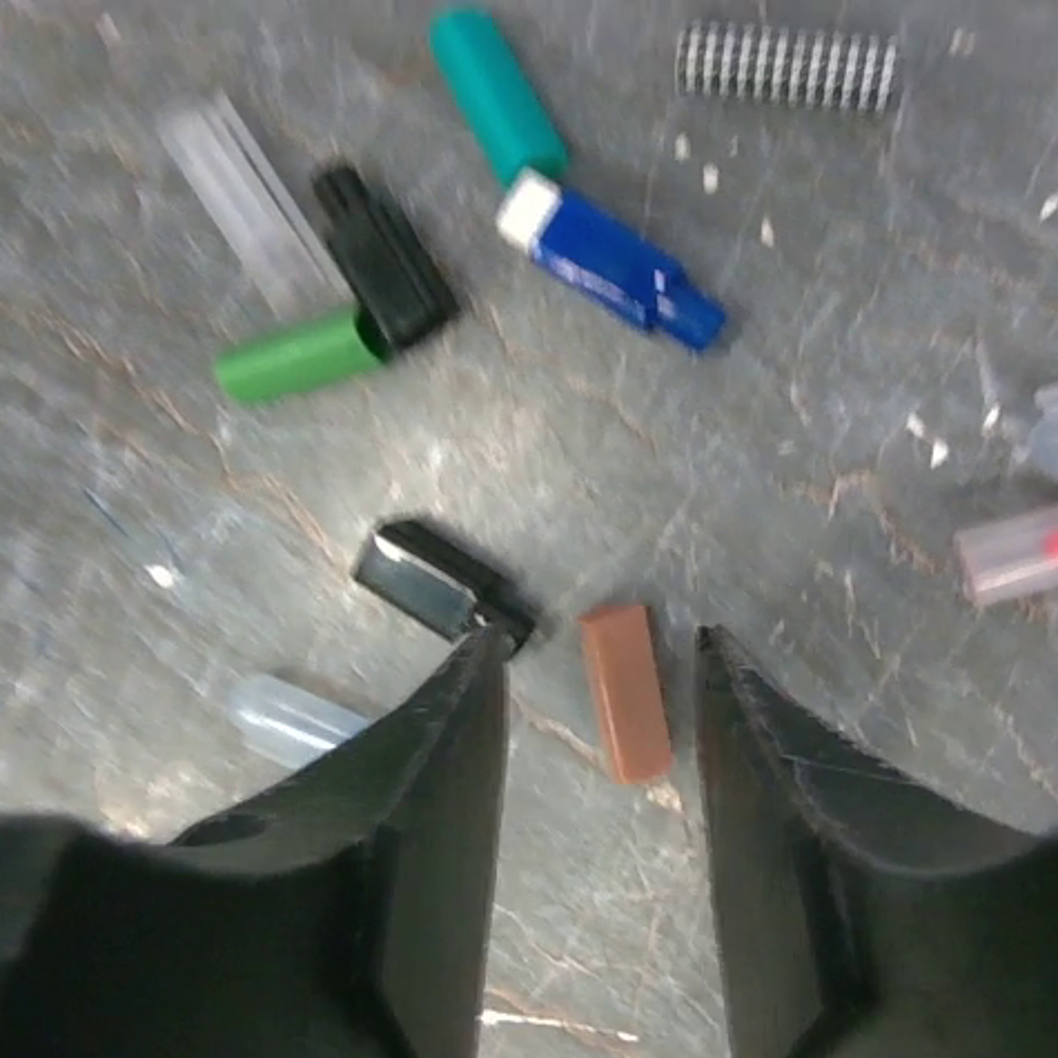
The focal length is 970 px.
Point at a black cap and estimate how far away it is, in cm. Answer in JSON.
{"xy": [370, 239], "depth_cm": 16.7}
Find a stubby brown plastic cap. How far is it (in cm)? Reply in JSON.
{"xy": [620, 655], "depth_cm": 17.1}
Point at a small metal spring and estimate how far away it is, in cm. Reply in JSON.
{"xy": [809, 67], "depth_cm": 15.7}
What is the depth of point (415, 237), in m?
0.175
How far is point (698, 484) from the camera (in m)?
0.171
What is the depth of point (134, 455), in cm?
19.4
